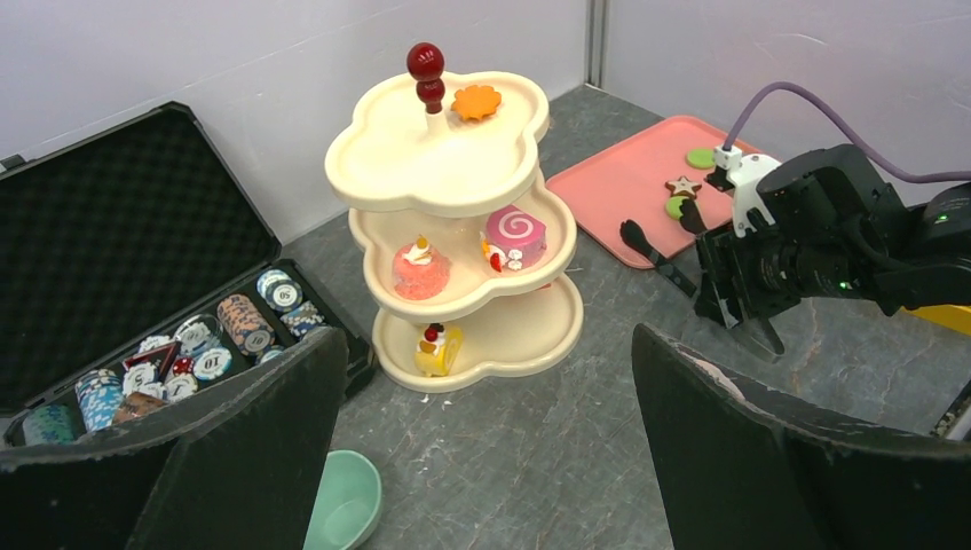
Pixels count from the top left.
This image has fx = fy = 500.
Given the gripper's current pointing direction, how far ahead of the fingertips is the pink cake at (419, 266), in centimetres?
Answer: 21.9 cm from the fingertips.
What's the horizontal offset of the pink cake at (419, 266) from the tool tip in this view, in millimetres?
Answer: Roughly 65 mm left.
